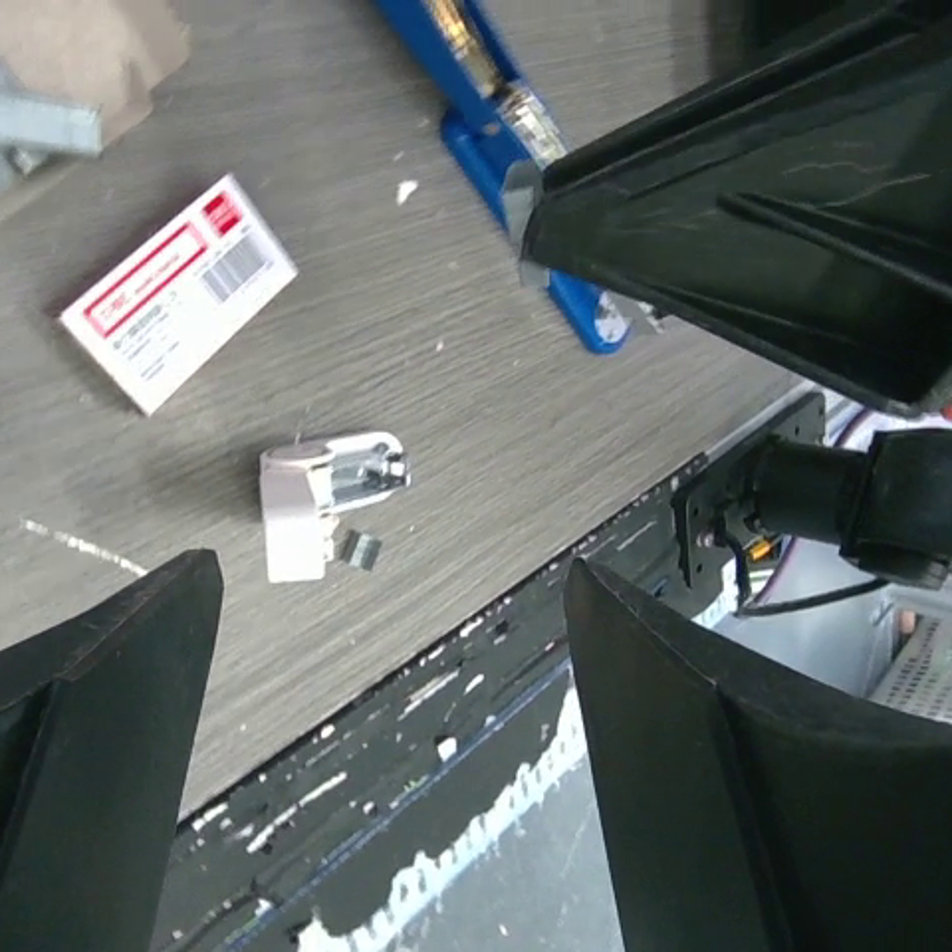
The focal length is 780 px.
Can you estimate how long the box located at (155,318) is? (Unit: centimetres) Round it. 7 centimeters
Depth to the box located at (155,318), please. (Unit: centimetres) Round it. 23 centimeters
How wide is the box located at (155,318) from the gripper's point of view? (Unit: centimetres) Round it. 4 centimeters
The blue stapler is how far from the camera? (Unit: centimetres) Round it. 29 centimeters
